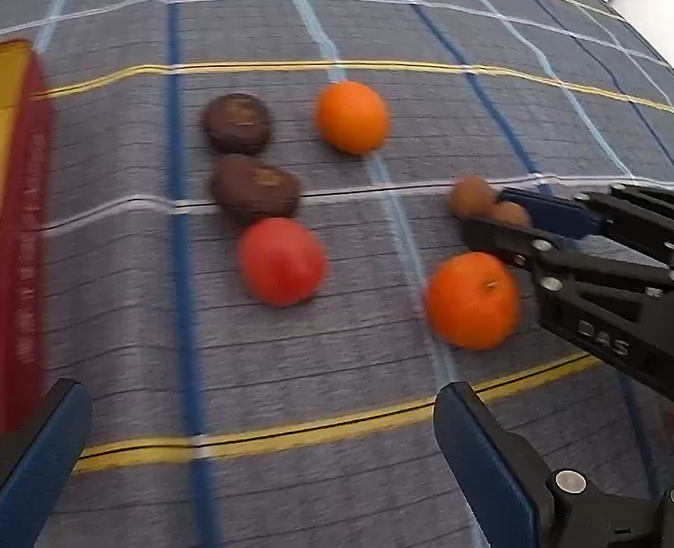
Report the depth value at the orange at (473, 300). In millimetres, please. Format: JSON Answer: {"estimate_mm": 172}
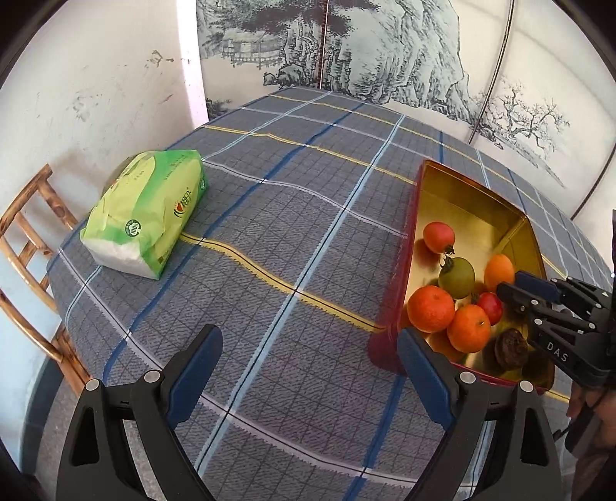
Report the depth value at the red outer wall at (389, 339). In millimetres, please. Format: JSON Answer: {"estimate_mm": 129}
